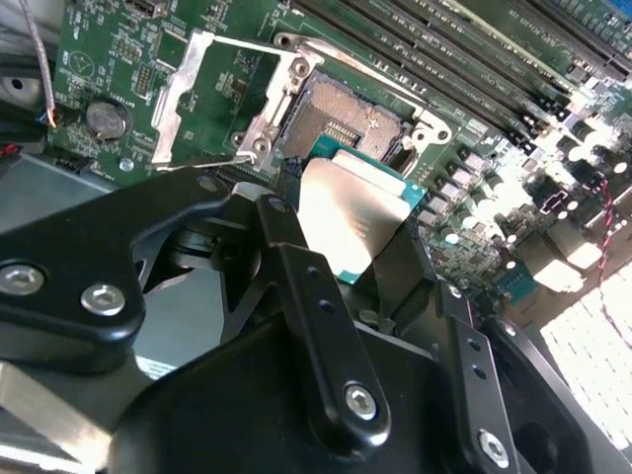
point 471,330 depth from viewpoint: 3.9 in
less depth (point 611,126 vs point 419,290): Point 419,290
point 336,24 to point 137,245 dist: 5.7 in
estimated depth of point 137,245: 3.1 in
point 548,155 camera depth: 8.3 in
point 336,24 camera range: 6.9 in
